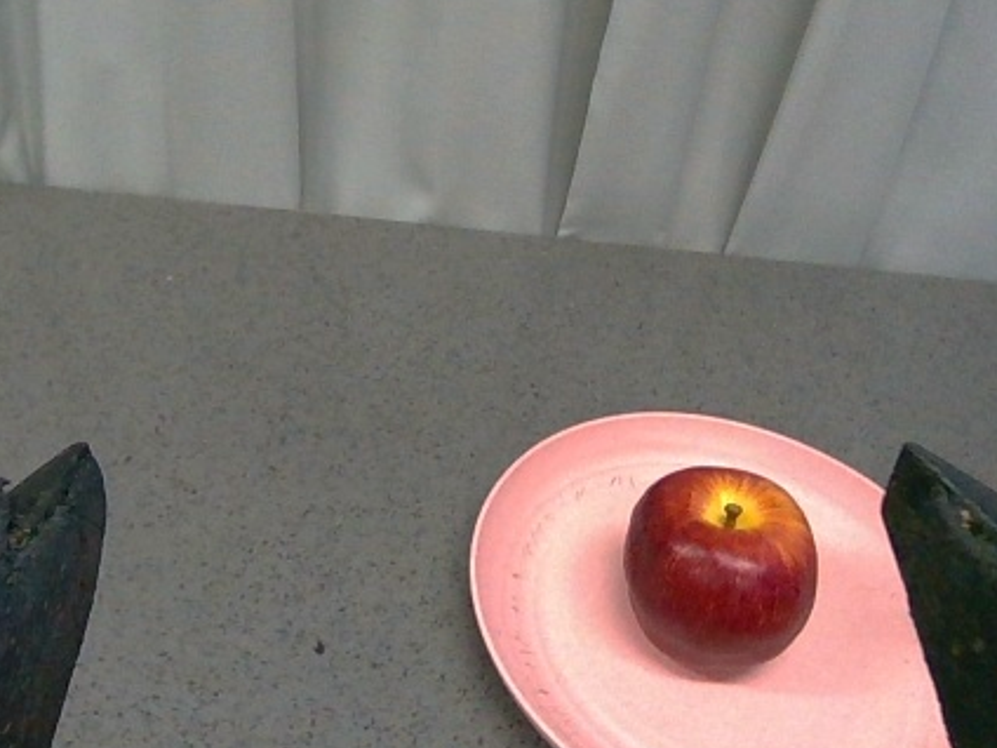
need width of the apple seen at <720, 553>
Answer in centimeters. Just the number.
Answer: 7.4
